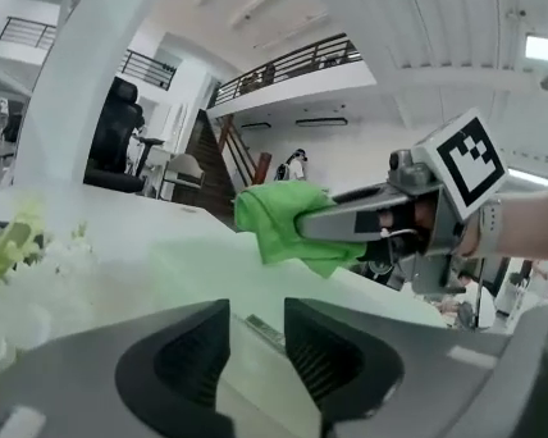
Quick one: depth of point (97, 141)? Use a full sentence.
Looking through the camera, point (97, 141) is about 0.96 metres away.
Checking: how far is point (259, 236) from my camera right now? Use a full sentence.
From the look of it, point (259, 236) is 0.19 metres from the camera.
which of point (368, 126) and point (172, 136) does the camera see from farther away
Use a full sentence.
Depth comparison of point (368, 126) and point (172, 136): the farther is point (368, 126).
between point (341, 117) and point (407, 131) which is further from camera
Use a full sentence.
Of point (341, 117) and point (407, 131), the one with the larger depth is point (341, 117).
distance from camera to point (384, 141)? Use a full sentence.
The camera is separated from point (384, 141) by 3.09 metres.
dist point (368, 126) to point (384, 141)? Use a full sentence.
A string stretched from point (368, 126) to point (384, 141) would measure 0.47 metres.
